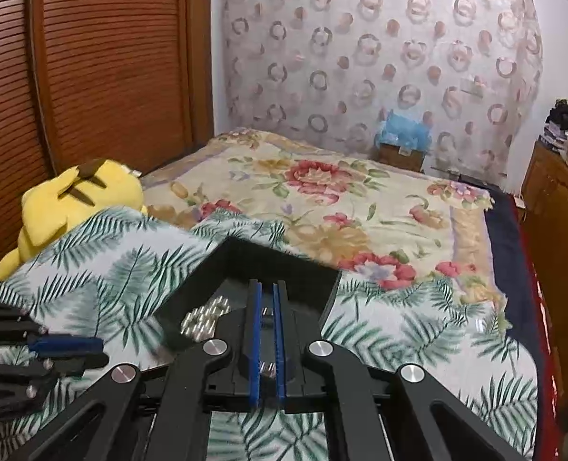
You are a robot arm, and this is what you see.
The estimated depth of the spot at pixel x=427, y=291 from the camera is 0.59 m.
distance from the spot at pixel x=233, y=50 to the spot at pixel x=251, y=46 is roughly 0.16 m
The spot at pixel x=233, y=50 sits 1.93 m from the camera.
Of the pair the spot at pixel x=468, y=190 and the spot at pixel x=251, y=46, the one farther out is the spot at pixel x=251, y=46.
